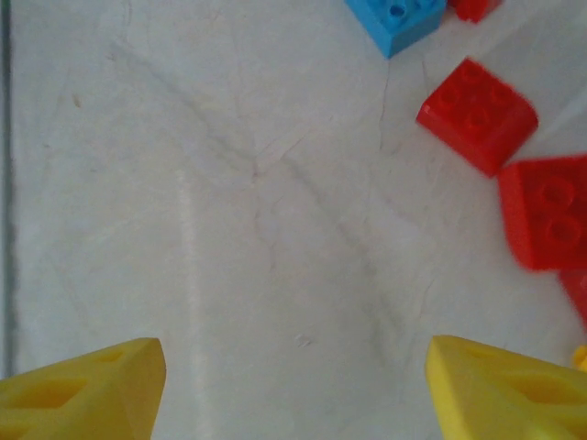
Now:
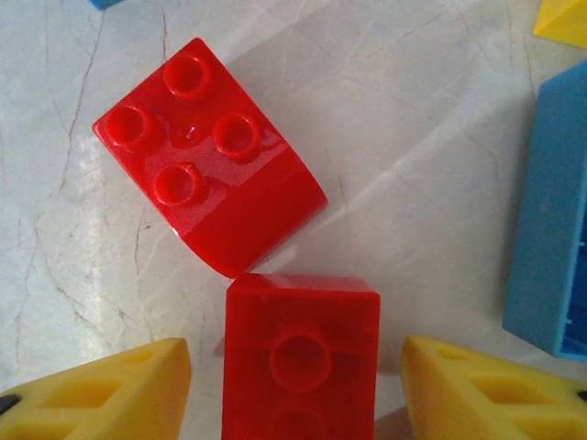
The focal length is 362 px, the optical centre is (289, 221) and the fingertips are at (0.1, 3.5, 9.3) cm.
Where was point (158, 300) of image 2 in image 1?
[444, 197]
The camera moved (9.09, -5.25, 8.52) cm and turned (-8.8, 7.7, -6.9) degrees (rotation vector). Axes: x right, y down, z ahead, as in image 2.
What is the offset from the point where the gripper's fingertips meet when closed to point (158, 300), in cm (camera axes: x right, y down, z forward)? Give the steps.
Match in image 1: (444, 197)
Lens distortion: small
Corrected for the turn = (444, 197) rotated by (8.8, -7.7, 6.9) degrees = (396, 158)
Shift in x = 396 − 158 = 238 px
Pixels from centre = 396 − 289 = 107 px
Depth = (focal length × move right − pixels from centre × move ahead) ÷ shift = (362 × 9.09 − 107 × 8.52) ÷ 238 = (3290.58 − 911.64) ÷ 238 = 2378.94 ÷ 238 = 10.0 cm
Right of the camera = (x − centre x) × depth ÷ focal length = (158 − 289) × 10.0 ÷ 362 = -3.6 cm
Down from the camera = (y − centre y) × depth ÷ focal length = (300 − 221) × 10.0 ÷ 362 = 2.2 cm
From the fingertips = (right, down, depth) − fingertips = (-3.6, 2.2, 10.0) − (0.1, 3.5, 9.3) = (-3.7, -1.3, 0.7) cm
Is that point where the fingertips would close? maybe
